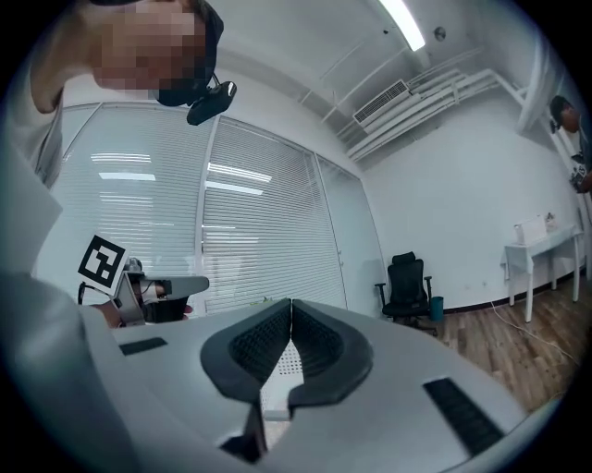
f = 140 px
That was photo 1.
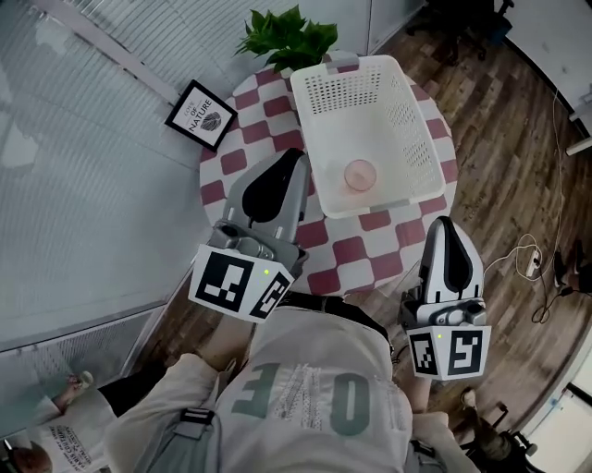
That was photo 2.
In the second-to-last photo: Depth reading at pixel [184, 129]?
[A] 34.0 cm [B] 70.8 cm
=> B
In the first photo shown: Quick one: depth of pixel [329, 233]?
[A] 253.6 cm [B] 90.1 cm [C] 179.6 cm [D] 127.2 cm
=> D
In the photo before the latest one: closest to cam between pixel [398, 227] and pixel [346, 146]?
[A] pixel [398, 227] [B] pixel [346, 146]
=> A
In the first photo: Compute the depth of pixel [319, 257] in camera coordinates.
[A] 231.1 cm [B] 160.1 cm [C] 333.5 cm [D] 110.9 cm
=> D
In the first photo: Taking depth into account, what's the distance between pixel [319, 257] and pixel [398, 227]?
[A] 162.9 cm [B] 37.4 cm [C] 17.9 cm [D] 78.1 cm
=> A
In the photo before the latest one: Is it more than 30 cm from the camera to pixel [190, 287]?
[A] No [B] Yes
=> A
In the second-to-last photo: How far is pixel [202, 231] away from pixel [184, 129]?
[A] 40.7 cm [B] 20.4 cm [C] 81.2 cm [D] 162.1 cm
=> C
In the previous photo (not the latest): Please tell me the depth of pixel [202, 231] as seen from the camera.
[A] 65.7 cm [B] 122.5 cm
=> A
